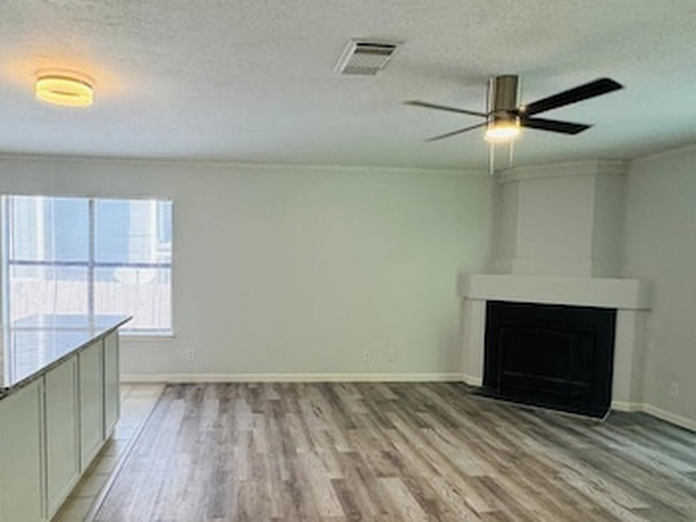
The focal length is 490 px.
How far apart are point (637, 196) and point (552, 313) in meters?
1.42

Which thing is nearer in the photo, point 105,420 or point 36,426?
point 36,426

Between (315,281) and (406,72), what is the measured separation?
3.28 metres

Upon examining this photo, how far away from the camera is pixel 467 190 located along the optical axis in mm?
6291

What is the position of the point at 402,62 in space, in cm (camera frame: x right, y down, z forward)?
(26, -107, 283)

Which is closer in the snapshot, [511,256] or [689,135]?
[689,135]

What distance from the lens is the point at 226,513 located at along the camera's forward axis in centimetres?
264

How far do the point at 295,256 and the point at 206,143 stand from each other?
5.77ft

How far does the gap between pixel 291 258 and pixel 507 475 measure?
3.31 metres

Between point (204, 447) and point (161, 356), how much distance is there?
221 cm

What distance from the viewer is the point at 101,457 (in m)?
3.28

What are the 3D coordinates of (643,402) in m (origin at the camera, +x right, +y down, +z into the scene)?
(2.90, 1.46, 5.33)

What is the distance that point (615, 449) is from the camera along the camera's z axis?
412 cm

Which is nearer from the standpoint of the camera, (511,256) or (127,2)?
(127,2)

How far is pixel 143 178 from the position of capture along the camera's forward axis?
5.40 meters

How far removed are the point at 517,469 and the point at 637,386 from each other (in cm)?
248

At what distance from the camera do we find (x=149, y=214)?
18.0 feet

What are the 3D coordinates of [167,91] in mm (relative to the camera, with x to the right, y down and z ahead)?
(-1214, -1100, 3168)

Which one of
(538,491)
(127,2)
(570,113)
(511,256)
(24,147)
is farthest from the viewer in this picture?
(511,256)

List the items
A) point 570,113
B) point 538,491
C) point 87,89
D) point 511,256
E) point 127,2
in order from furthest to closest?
point 511,256 > point 570,113 > point 538,491 > point 87,89 > point 127,2

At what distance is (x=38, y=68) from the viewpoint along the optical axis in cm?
268

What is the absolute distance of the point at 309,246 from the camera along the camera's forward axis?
5.86 metres

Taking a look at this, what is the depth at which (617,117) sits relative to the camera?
4018 mm
